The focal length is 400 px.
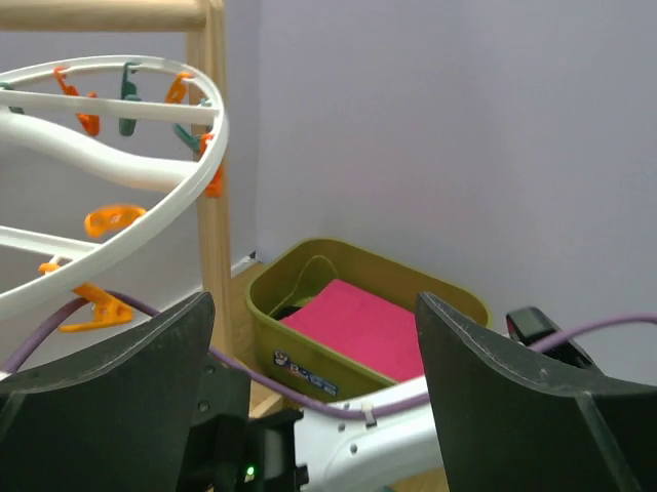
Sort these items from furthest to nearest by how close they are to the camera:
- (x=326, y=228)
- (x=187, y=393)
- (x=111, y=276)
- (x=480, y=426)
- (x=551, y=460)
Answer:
(x=326, y=228) → (x=111, y=276) → (x=187, y=393) → (x=480, y=426) → (x=551, y=460)

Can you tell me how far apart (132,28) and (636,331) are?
2.742 feet

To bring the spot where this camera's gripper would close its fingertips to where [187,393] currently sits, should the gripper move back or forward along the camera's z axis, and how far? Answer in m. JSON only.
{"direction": "back", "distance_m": 0.028}

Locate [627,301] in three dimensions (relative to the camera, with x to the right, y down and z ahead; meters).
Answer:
(0.481, 0.083, 0.644)

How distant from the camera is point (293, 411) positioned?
1.014 ft

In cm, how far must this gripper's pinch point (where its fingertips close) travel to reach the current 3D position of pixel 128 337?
6.7

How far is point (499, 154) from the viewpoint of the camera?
0.655 meters

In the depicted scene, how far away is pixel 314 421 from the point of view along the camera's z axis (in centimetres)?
29.7

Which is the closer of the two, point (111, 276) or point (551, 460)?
point (551, 460)

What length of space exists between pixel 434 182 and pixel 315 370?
1.286 feet

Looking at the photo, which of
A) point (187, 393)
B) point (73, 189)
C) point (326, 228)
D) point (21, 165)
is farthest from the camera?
point (326, 228)

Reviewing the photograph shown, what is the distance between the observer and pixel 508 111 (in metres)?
0.623

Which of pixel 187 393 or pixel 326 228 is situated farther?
pixel 326 228

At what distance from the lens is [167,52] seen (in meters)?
0.638

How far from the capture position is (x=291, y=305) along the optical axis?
816 millimetres

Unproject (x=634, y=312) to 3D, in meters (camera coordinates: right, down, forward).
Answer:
(0.493, 0.099, 0.644)

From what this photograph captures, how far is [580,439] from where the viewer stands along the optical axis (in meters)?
0.053

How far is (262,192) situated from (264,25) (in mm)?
355

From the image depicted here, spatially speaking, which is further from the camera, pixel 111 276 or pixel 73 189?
pixel 111 276

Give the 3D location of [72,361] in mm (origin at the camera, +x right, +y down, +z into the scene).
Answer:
(-55, 23, 84)

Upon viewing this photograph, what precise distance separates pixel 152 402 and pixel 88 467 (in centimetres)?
2.5

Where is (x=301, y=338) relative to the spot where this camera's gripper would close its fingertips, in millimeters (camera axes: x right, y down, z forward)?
(-37, 110, 438)

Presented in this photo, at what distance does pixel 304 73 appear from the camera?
2.558 ft

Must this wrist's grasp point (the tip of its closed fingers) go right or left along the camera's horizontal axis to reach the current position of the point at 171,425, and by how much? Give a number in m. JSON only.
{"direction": "left", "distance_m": 0.038}

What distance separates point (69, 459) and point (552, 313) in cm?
79.1

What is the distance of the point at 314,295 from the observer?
2.784 feet

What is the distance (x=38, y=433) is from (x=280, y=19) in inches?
33.15
